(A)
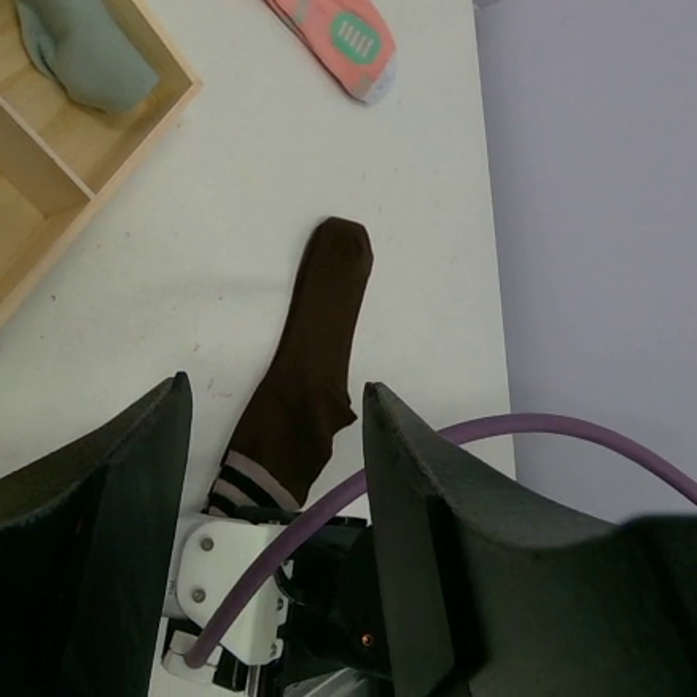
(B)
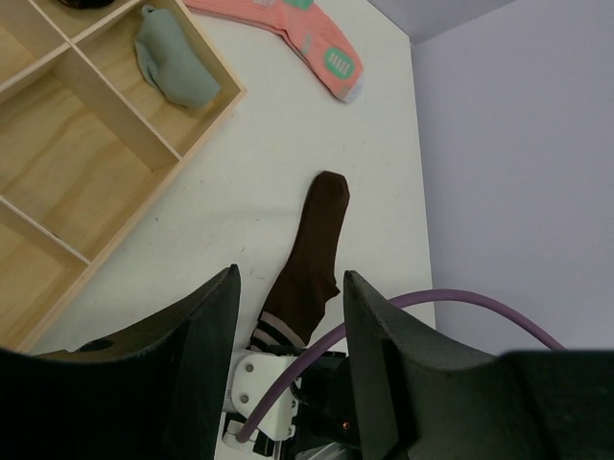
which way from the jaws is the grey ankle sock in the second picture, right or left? left
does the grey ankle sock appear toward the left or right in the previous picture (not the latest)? left
